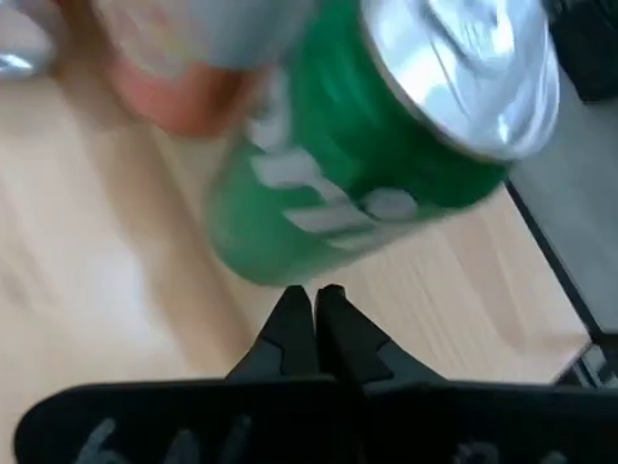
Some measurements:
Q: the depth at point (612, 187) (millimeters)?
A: The distance from the camera to point (612, 187) is 2060 millimeters.
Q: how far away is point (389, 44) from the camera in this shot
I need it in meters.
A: Point (389, 44) lies at roughly 0.081 meters from the camera.
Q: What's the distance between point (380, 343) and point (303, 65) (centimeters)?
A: A string stretched from point (380, 343) to point (303, 65) would measure 6.4 centimeters.
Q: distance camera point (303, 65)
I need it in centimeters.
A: The depth of point (303, 65) is 9.7 centimeters.
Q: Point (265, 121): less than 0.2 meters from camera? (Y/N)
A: Y
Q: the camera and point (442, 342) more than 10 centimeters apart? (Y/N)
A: Y
